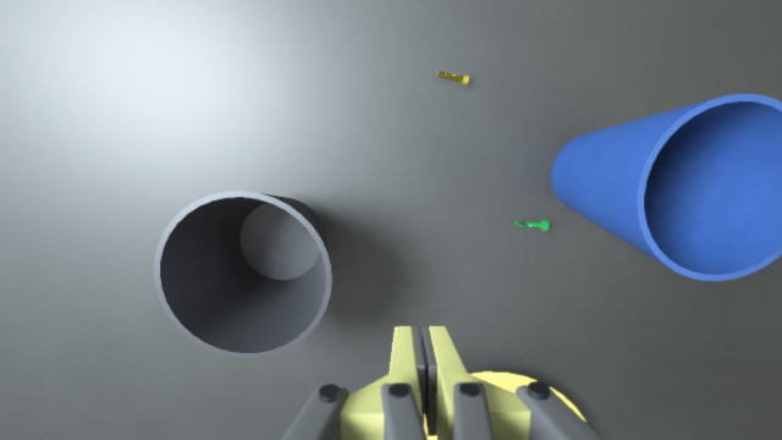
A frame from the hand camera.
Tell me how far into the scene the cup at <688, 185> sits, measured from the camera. roughly 23.4 centimeters
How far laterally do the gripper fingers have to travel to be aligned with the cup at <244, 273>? 11.0 centimeters left
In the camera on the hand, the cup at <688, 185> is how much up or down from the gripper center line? 3.8 centimeters up
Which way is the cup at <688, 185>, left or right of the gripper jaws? right
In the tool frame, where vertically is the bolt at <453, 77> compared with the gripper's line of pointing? 10.6 centimeters up
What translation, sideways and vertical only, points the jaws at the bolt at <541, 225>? 10.4 centimeters right / 0.3 centimeters up
